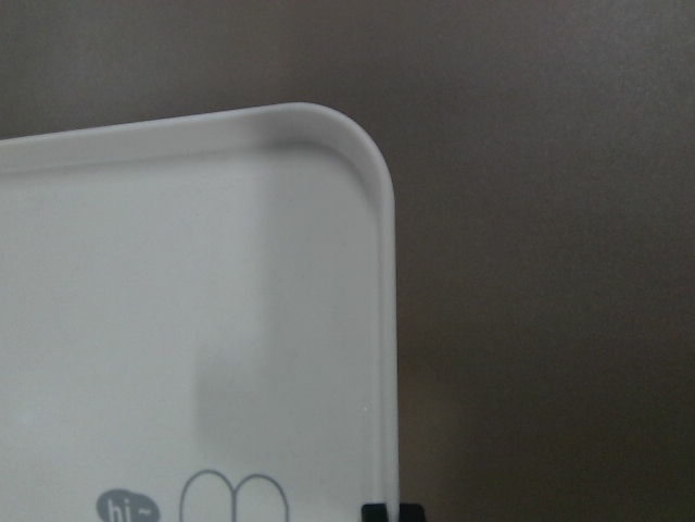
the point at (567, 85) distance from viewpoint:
0.23 m
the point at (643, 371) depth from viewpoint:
0.21 m
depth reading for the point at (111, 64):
0.33 m
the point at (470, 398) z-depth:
0.23 m
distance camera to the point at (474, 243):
0.24 m
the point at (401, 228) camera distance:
0.25 m
